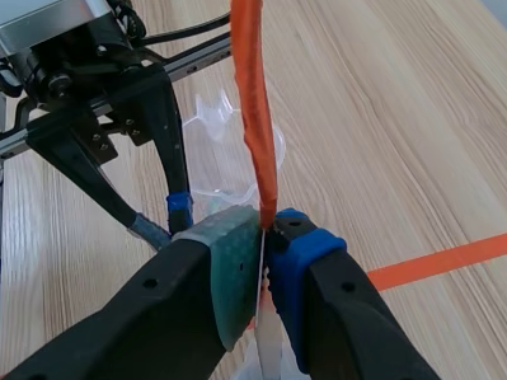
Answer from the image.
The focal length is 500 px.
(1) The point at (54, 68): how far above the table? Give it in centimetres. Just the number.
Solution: 22.0
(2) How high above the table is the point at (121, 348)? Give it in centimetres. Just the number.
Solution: 30.5
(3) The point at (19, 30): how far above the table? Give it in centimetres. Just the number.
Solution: 25.6
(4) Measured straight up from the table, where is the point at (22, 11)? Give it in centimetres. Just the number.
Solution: 26.1
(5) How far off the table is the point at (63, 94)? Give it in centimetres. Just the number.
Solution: 20.7
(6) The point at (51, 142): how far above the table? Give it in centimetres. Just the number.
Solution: 18.9
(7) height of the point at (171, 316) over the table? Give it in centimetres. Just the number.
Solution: 29.5
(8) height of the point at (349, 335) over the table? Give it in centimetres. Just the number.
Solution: 30.3
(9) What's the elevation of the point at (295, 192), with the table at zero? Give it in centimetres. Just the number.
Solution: 0.0
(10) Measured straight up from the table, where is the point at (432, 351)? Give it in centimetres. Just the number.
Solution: 0.0
